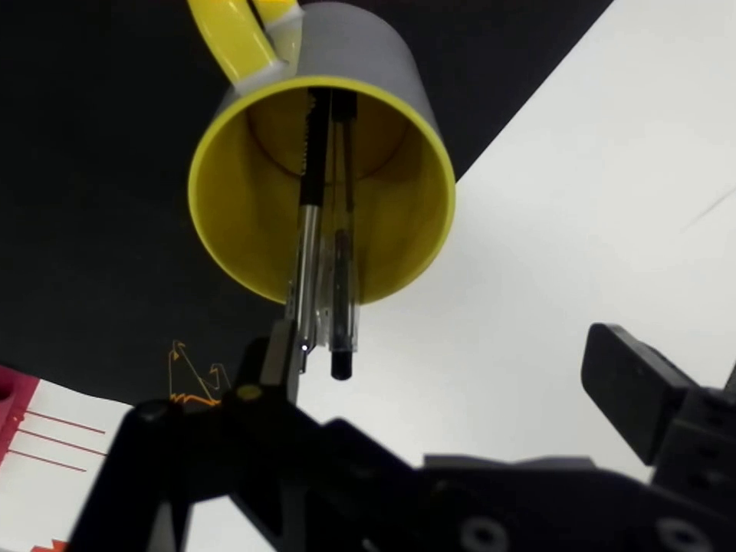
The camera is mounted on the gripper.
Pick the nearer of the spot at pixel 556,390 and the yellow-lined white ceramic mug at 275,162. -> That's the yellow-lined white ceramic mug at 275,162.
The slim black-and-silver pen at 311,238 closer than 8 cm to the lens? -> no
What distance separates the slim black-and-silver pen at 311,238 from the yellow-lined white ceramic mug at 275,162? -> Just about 7.9 cm.
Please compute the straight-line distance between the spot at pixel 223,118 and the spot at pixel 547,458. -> That's roughly 39.1 cm.
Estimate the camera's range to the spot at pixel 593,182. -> Somewhere near 28.8 cm.
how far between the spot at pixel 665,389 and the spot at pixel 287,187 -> 17.0 cm
